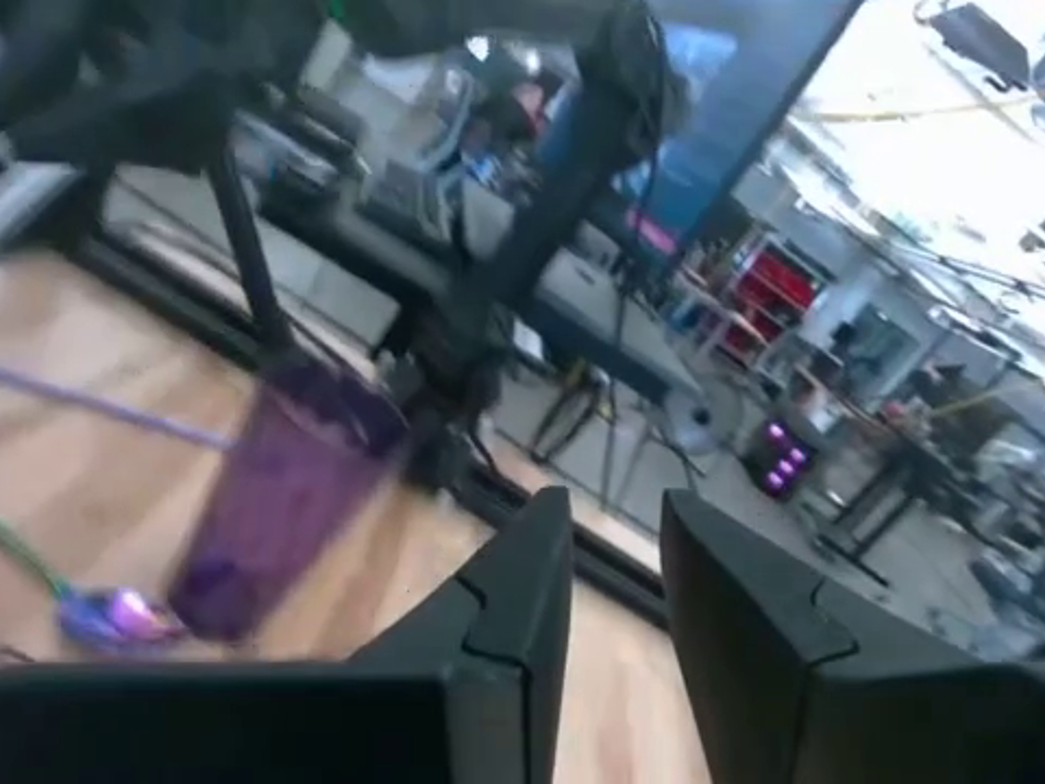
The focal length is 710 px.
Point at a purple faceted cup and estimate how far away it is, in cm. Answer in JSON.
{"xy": [290, 491], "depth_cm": 35.4}
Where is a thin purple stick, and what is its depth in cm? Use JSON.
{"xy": [72, 397], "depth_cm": 49.2}
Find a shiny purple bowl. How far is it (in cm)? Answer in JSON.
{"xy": [116, 617], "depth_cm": 36.6}
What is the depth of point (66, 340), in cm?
53.6
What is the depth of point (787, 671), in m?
0.062
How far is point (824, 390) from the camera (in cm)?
475.8
